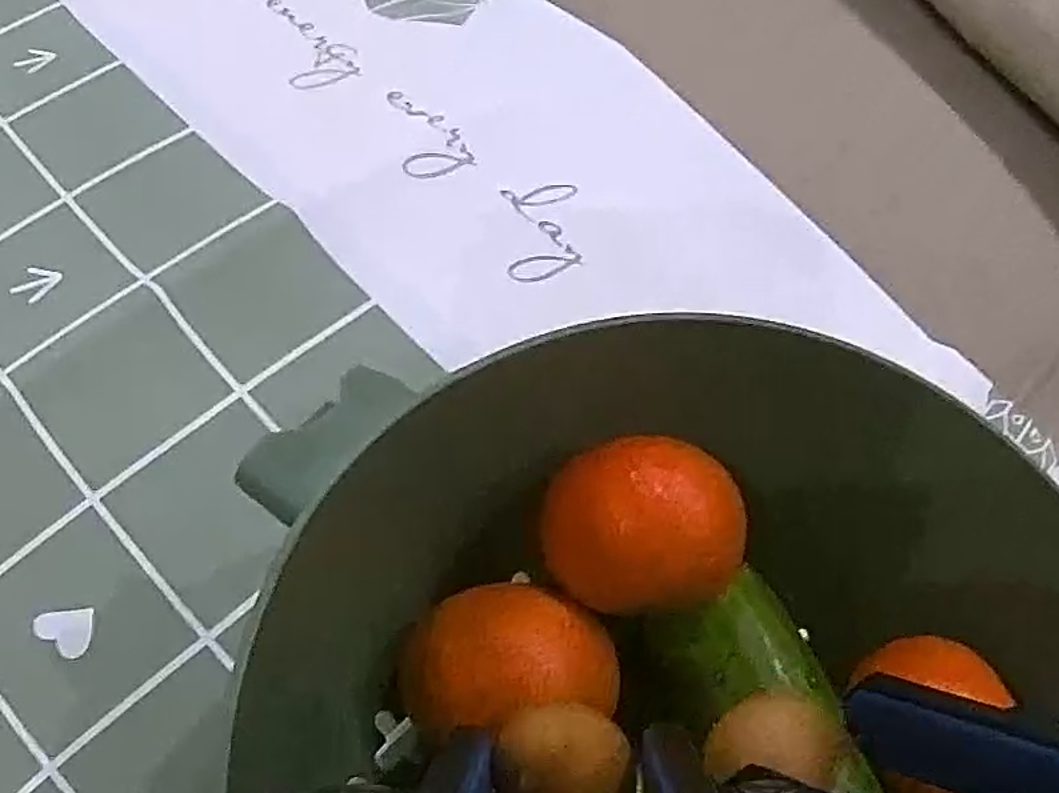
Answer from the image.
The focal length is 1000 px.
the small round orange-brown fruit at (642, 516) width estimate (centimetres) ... 4
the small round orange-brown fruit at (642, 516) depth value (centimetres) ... 20
